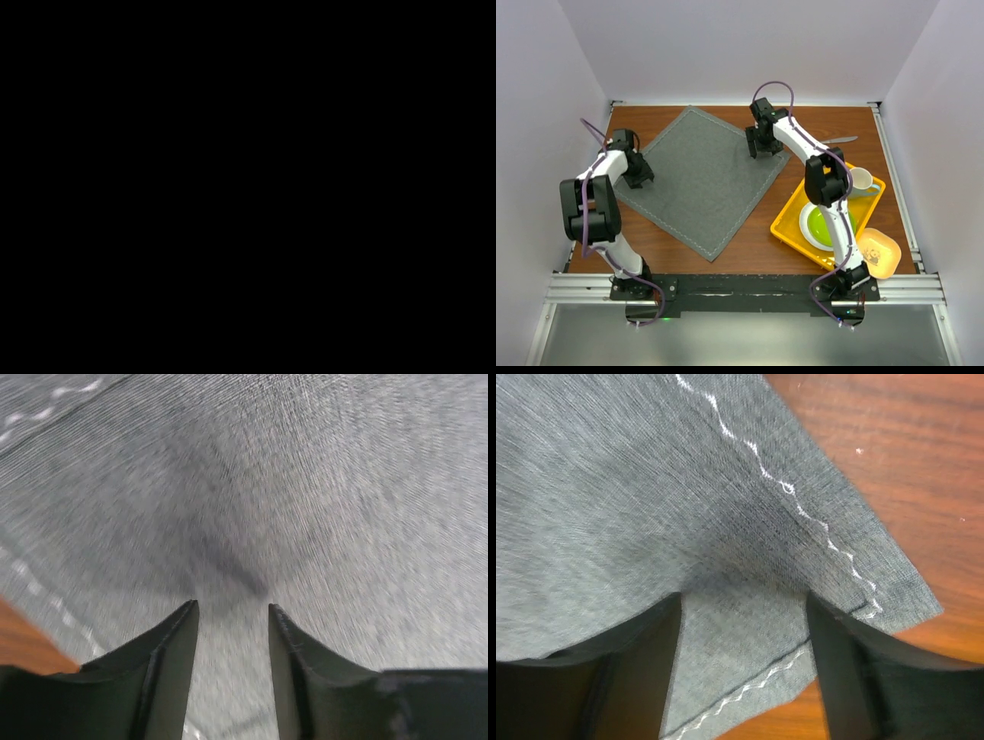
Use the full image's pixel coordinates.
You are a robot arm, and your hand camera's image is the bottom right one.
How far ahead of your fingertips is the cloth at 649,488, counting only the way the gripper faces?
Approx. 0.029 meters.

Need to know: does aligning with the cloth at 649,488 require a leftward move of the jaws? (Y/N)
Y.

